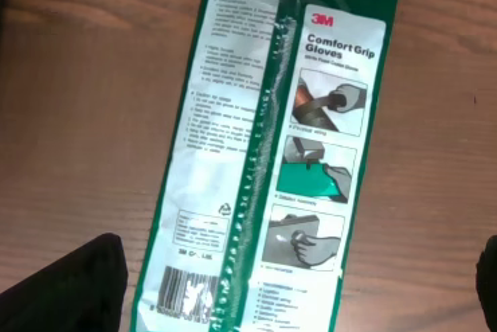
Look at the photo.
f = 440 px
[request] Along the direction of approach, how far does the barcode at pixel x=186, y=291 lie ahead of the tips in centimetres?
[reply] 12.7 cm
[request] If the gripper were to line up with the green glove pack at pixel x=239, y=285, would it shift left or right?
[reply] Left
[request] Robot self-check: advance 30 cm in gripper direction; still short of the green glove pack at pixel x=239, y=285? Write 1 for yes and 0 for no.
[reply] 0
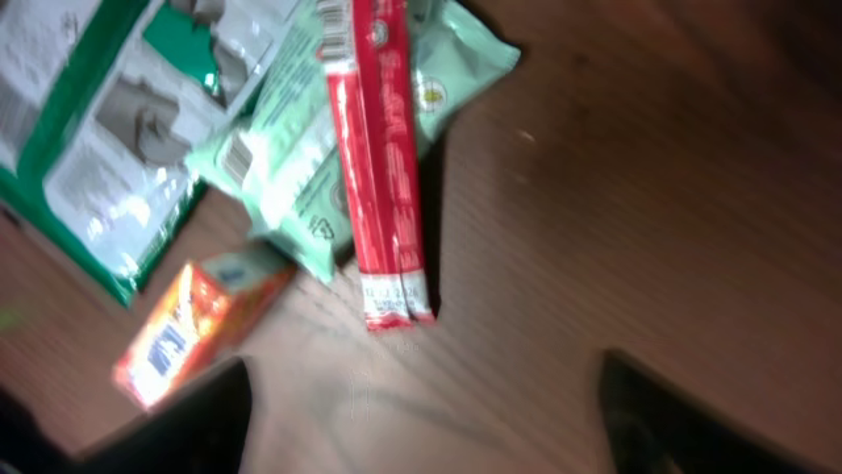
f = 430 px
[request] Along the direction of approach, how far does the orange plastic-wrapped packet at pixel x=205, y=315 lie ahead of the tips in centimetres?
[reply] 6.7 cm
[request] If the gripper were to line up with the barcode at pixel x=19, y=127, would it shift left or right?
[reply] Left
[request] Robot self-check: advance 23 cm in gripper direction; still short of the mint-green pouch at pixel x=270, y=162? Write 1 for yes and 0 for no.
[reply] 0
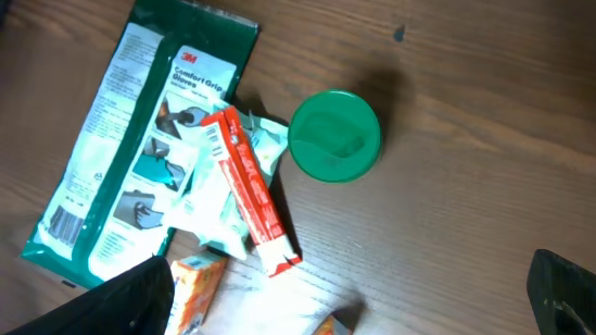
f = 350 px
[request] Along the direction of approach, how far does the green glove package at pixel x=179, y=59 lie ahead of the tips in centimetres?
[reply] 27.5 cm
[request] If the gripper were to line up with the green glove package at pixel x=179, y=59, would it shift left or right?
[reply] Left
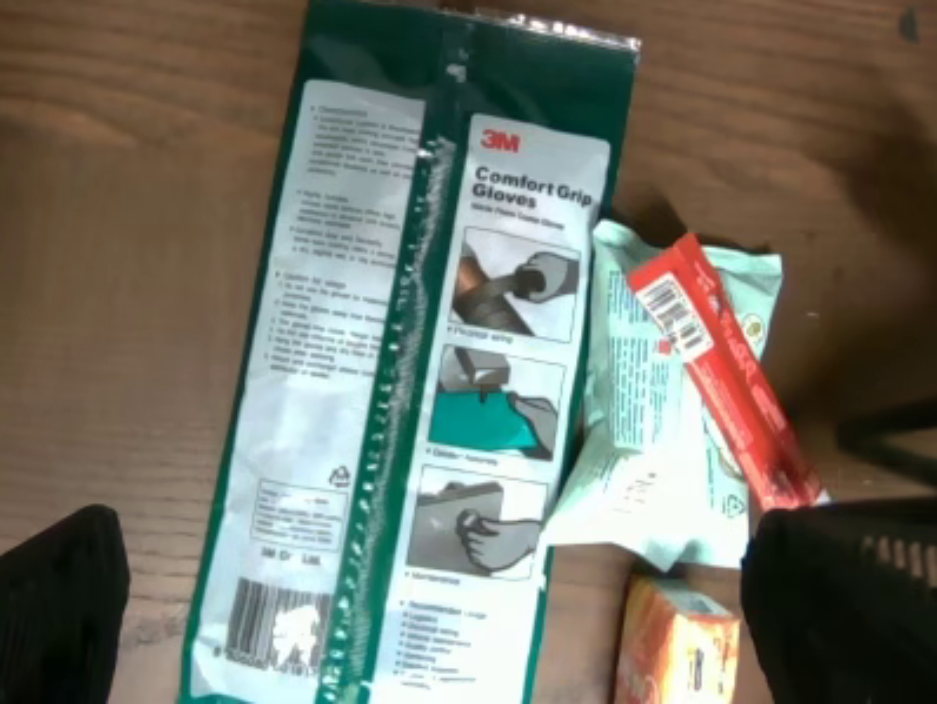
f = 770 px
[request] Along the direction of approach, how far does the barcode at pixel x=278, y=618 lie ahead of the tips in centimetres?
[reply] 12.5 cm
[request] If the gripper were to line up with the red packet at pixel x=676, y=288, would it shift left or right?
[reply] Right
